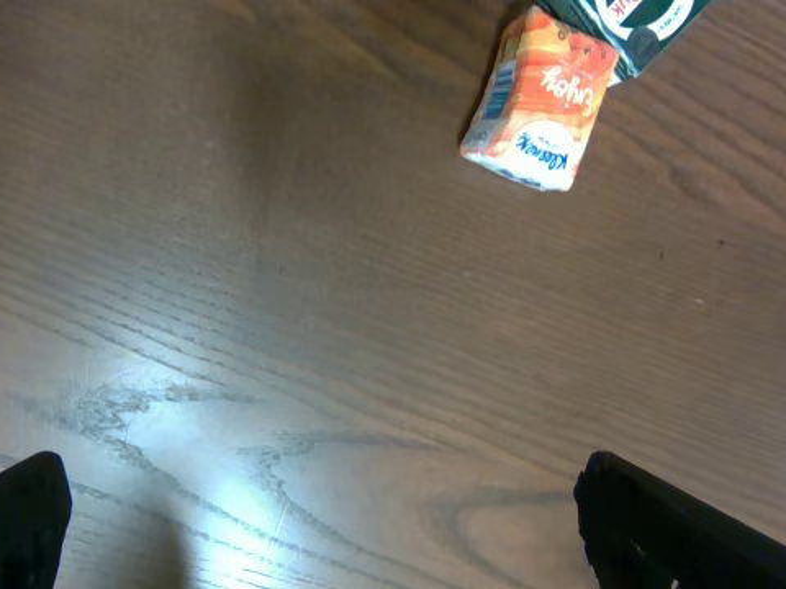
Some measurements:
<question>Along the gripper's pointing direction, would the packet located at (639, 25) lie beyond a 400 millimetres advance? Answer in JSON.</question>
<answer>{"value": false}</answer>
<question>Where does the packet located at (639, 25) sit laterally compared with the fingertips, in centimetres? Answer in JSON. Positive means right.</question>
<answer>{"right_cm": 15.6}</answer>
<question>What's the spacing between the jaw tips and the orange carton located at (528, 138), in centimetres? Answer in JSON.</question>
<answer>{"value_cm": 21.5}</answer>
